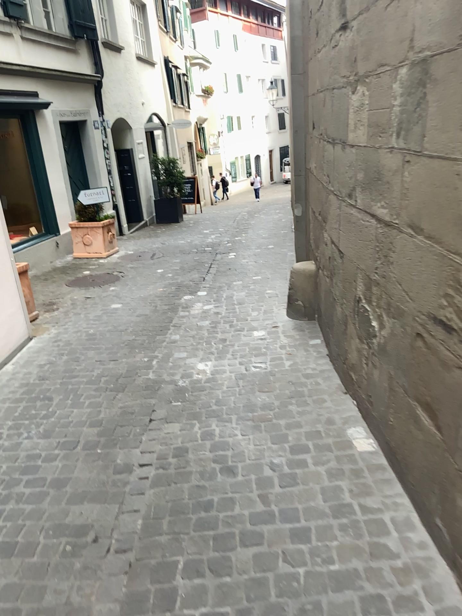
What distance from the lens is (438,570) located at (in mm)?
1749

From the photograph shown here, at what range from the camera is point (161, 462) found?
257 cm

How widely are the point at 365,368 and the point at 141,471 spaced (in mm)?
1239

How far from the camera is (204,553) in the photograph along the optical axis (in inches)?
77.6

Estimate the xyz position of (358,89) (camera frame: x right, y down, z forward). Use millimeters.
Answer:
(620, -1023, 2469)

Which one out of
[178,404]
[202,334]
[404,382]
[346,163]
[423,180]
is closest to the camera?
[423,180]

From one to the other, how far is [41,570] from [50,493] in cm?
47

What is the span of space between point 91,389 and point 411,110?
8.32 ft

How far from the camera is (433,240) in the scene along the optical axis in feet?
5.72

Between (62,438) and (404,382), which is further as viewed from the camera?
(62,438)

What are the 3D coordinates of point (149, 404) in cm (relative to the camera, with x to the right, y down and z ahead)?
(-50, 64, 316)

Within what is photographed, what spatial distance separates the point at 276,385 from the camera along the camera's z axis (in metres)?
3.23

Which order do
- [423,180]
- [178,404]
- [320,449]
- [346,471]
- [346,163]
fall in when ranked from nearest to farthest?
[423,180], [346,471], [320,449], [346,163], [178,404]

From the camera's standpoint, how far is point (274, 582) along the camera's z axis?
5.88 ft

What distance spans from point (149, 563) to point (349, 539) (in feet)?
2.52

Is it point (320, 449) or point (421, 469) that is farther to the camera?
point (320, 449)

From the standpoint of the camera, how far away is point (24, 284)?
443cm

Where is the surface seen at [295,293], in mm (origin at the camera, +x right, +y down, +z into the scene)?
(573, -67, 4441)

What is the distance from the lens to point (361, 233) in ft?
8.46

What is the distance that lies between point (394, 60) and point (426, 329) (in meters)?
1.04

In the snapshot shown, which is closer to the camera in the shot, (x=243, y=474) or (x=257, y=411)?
(x=243, y=474)

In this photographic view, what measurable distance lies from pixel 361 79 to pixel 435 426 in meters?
1.62

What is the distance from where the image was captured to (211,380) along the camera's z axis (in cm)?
340
